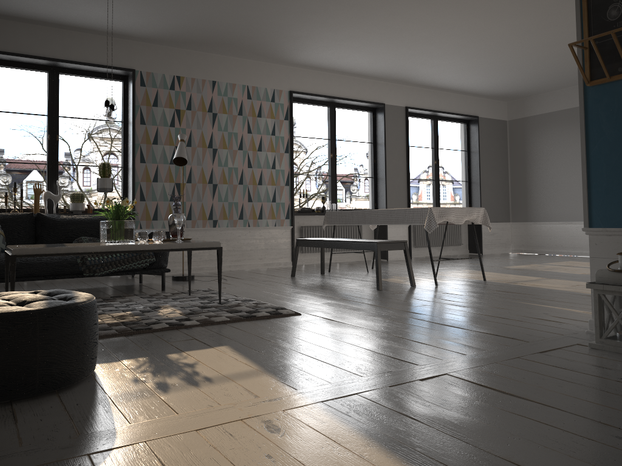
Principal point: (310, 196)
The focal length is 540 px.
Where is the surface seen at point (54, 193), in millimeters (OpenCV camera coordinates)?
(-3089, -37, 6468)

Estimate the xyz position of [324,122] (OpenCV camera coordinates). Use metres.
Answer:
(1.16, -6.27, 45.81)

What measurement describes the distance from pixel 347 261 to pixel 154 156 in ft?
11.7

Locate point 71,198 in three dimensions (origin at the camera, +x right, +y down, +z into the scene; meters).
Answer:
(-2.87, 0.02, 6.46)

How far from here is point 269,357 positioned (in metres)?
2.60

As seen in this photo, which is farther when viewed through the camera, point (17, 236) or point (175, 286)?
point (175, 286)

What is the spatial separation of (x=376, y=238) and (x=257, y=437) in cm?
572

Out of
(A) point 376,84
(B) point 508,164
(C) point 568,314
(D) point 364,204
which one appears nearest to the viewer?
(C) point 568,314

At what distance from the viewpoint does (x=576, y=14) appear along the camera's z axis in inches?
124

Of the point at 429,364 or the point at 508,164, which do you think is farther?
the point at 508,164

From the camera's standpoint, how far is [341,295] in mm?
4732

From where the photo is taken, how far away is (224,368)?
2.41 metres

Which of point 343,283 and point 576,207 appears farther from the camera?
point 576,207

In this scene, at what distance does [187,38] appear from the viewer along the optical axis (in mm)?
6801

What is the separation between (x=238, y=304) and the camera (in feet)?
13.4

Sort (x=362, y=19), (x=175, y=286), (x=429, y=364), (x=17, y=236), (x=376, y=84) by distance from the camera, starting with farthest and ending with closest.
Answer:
(x=376, y=84)
(x=362, y=19)
(x=175, y=286)
(x=17, y=236)
(x=429, y=364)

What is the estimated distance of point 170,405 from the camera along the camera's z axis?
1.92 metres

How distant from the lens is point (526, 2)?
19.1ft

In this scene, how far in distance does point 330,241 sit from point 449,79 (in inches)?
177

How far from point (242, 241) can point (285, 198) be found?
3.08ft

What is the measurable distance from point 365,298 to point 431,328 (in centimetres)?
131

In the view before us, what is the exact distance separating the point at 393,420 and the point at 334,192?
6.94 metres

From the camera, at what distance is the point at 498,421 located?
1.73 m
